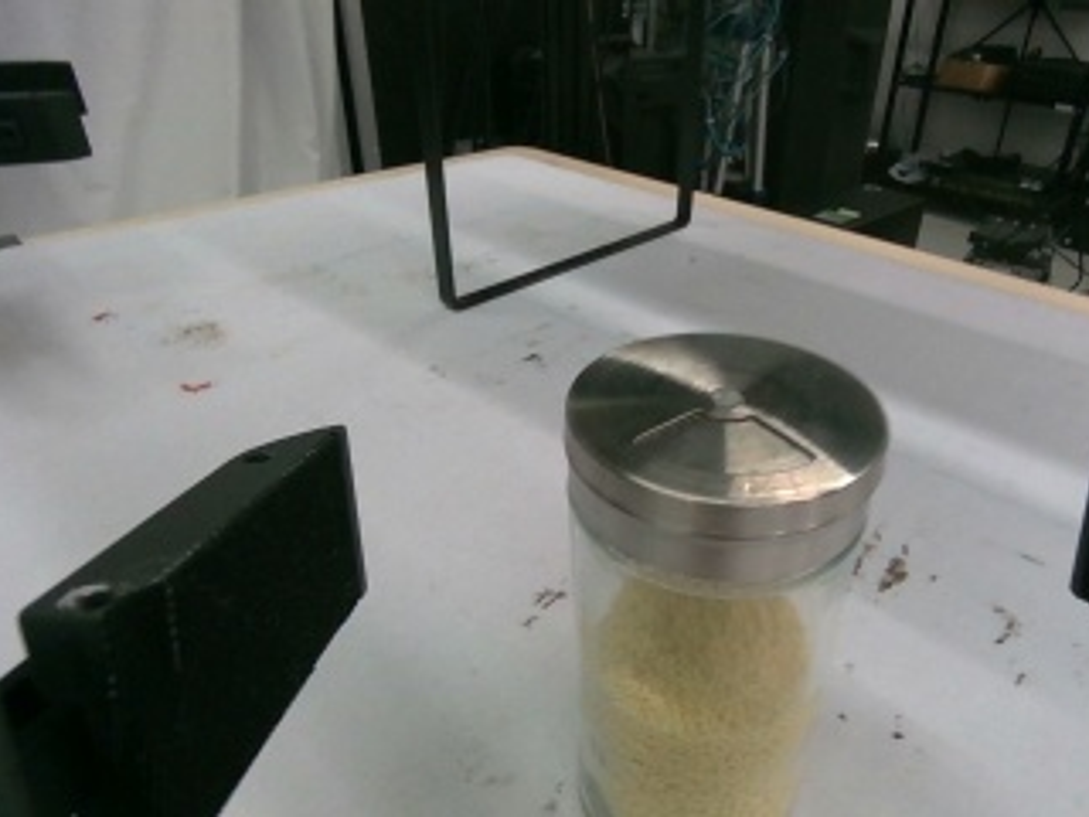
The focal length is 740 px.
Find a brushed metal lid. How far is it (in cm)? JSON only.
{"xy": [726, 434], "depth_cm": 10.6}
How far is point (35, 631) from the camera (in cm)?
5.1
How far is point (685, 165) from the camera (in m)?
0.488
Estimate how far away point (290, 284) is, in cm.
39.2
